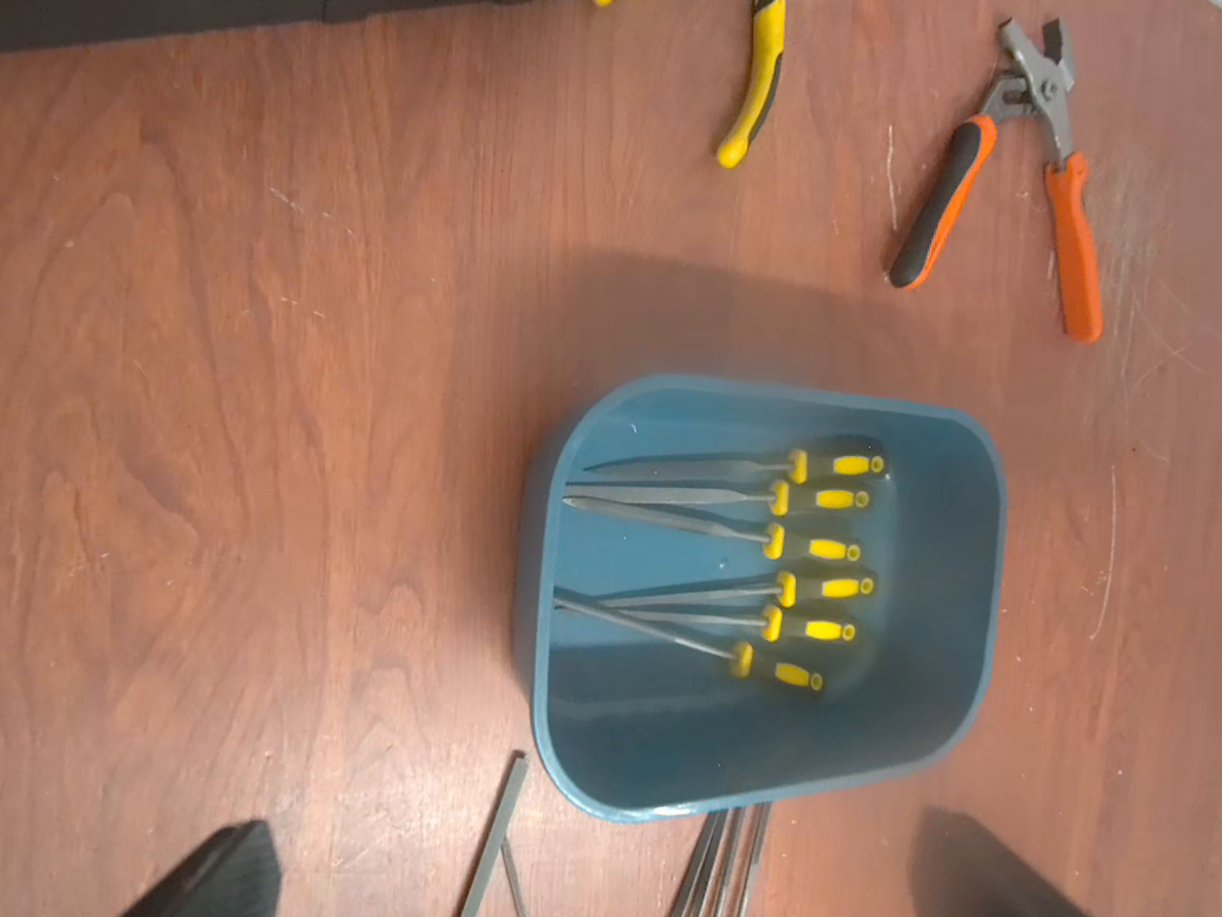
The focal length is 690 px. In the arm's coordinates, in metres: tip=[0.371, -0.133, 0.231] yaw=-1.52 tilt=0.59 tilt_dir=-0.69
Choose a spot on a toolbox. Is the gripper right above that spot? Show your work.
Toolbox: pixel (659, 738)
Where the gripper would land: (388, 554)
Offset right in the picture ≈ 0.115 m
Offset up in the picture ≈ -0.083 m
Picture right, in the arm's axes = (cos(yaw), sin(yaw)) = (cos(-1.52), sin(-1.52)) = (0.051, -0.999)
Picture up, in the arm's axes = (-sin(yaw), cos(yaw)) = (0.999, 0.051)
Move = offset right * picture right + offset up * picture up = 0.115 * (0.051, -0.999) + (-0.083) * (0.999, 0.051) = (-0.077, -0.119) m
New position = tip + move = (0.371, -0.133) + (-0.077, -0.119) = (0.294, -0.252) m
Distance to move = sqrt((-0.077)^2 + (-0.119)^2) = 0.142 m
Lined up (within 0.02 m)? 0.142 >= 0.02, so no
